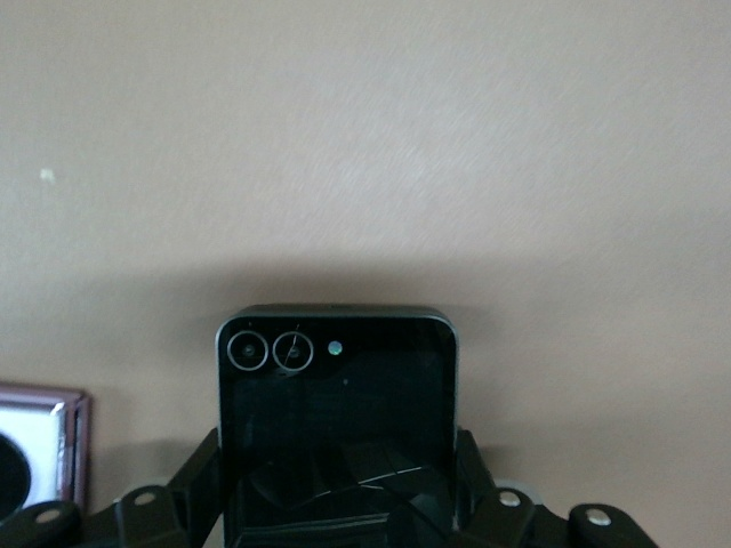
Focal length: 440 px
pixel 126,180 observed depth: 5.4 in
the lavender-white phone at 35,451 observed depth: 5.2 in
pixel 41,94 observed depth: 5.3 in
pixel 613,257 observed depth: 5.6 in
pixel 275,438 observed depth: 5.1 in
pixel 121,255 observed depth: 5.5 in
